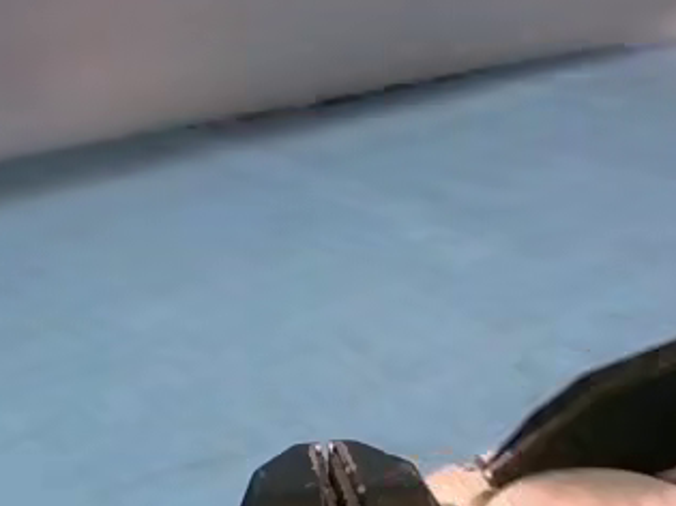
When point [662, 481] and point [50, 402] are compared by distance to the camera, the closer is point [662, 481].
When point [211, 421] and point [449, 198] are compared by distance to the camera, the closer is point [211, 421].
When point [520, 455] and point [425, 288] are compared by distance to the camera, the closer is point [520, 455].
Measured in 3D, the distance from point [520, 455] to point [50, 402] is 7.3 in.
